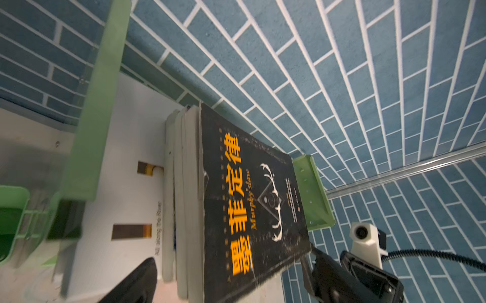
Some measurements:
**Question:** The white book @ (132, 146) is the target. How far do I shift sideways and vertically to align in centimeters? No need to be exact.
**Answer:** left: 9 cm, up: 3 cm

**Question:** How far is it, along the gripper's heading, from the fingertips to the white book @ (132, 146) in centimeters? No need to be exact.
**Answer:** around 8 cm

**Question:** distance left right from fingers to the black book @ (252, 204) in centimeters? No need to be exact.
**Answer:** right: 2 cm

**Question:** Forward gap along the gripper's pointing direction between gripper tips and the black book @ (252, 204) in centimeters? No need to be exact.
**Answer:** around 8 cm

